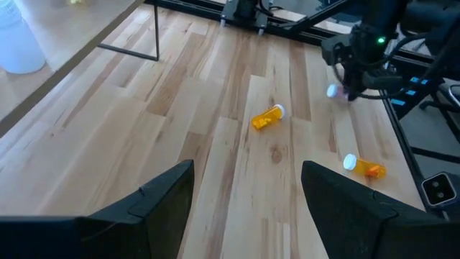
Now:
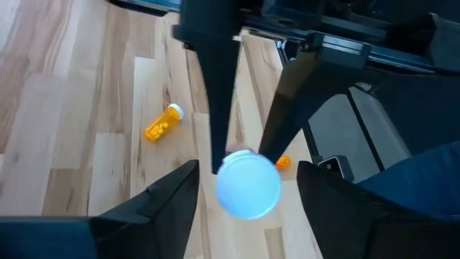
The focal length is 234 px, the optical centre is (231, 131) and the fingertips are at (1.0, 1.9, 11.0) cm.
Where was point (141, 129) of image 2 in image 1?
[250, 120]
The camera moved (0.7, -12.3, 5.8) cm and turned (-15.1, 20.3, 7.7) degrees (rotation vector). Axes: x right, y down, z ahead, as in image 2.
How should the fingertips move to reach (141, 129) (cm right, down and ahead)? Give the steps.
Same point in image 1: (250, 120)
Lens distortion: small
Corrected for the turn = (250, 120) rotated by (15.1, -20.3, -7.7) degrees = (158, 57)
Disparity in y = 57 − 129 = -72 px
Pixels from centre = 57 − 131 = -74 px
Depth = (focal length × move down − pixels from centre × move ahead) ÷ disparity = (234 × (-12.3) − (-74) × 5.8) ÷ (-72) = (-2878.2 − (-429.2)) ÷ (-72) = -2449 ÷ (-72) = 34.0 cm
Right of the camera ≈ -13.2 cm
Down from the camera ≈ -0.2 cm
Offset = (right, down, depth) − fingertips = (-13.2, -0.2, 34.0) − (1.0, 1.9, 11.0) = (-14.2, -2.1, 23.0) cm
Would the fingertips close on that exact spot? no
